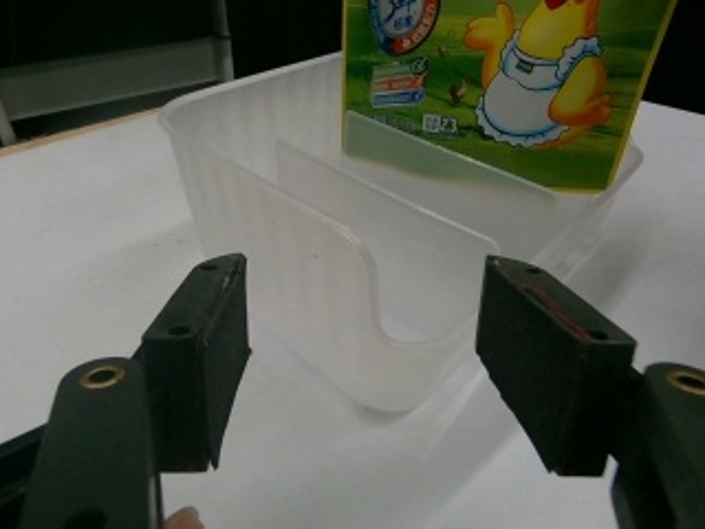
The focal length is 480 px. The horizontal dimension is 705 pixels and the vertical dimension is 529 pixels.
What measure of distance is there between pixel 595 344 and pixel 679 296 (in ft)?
0.797

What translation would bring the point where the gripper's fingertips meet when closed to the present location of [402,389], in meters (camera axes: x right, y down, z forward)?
(0.017, 0.038, 0.064)

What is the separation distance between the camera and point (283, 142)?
24.8cm

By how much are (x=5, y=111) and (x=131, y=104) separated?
1.349 ft

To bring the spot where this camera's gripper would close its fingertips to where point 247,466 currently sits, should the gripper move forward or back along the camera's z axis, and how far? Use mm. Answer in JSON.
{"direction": "forward", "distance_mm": 59}

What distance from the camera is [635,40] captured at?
20.7 cm

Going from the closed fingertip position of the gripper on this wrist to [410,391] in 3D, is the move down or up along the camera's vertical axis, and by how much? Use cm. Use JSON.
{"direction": "down", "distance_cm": 4.0}

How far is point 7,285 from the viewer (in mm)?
233

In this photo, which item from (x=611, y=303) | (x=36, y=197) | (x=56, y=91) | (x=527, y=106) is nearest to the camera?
(x=527, y=106)

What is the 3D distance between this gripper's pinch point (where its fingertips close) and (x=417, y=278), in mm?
111

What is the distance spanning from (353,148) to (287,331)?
4.91 inches

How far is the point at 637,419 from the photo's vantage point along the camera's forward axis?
0.222 feet

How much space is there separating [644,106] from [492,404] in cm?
42.7

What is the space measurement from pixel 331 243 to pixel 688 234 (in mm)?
274

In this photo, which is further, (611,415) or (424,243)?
(424,243)

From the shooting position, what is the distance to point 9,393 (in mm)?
186

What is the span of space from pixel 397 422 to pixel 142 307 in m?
0.134

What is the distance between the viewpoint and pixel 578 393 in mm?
73

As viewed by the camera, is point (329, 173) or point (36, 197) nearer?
point (329, 173)

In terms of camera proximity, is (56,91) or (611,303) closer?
(611,303)

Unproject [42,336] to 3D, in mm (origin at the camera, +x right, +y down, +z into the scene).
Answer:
(-143, 33, 210)

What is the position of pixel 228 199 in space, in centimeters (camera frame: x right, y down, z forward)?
(-4.9, -2.6, 18.5)

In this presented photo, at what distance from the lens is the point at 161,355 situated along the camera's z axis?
0.068 m

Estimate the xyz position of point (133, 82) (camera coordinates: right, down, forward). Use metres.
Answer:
(-0.742, -0.615, 1.560)

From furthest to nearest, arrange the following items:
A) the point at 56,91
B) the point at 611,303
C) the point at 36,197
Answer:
the point at 56,91 → the point at 36,197 → the point at 611,303

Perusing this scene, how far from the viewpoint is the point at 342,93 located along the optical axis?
274 mm

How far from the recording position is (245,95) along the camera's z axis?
0.230 meters
